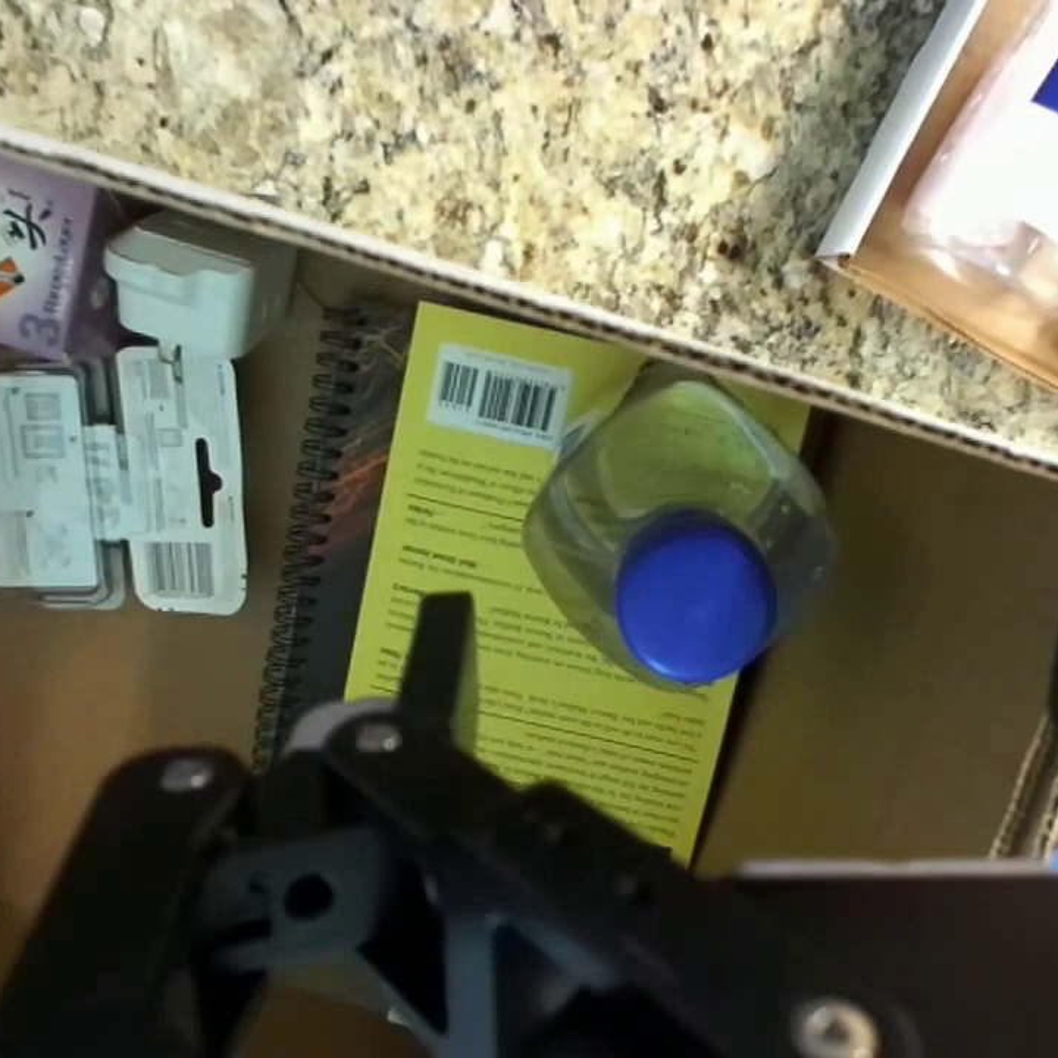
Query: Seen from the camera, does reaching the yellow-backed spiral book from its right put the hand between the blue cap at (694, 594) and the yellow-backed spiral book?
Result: yes
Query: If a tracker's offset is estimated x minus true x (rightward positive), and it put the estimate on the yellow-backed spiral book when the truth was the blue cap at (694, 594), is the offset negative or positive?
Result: negative
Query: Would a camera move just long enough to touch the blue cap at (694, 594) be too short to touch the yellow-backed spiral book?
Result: yes
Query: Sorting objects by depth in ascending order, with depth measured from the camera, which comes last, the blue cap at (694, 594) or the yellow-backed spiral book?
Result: the yellow-backed spiral book
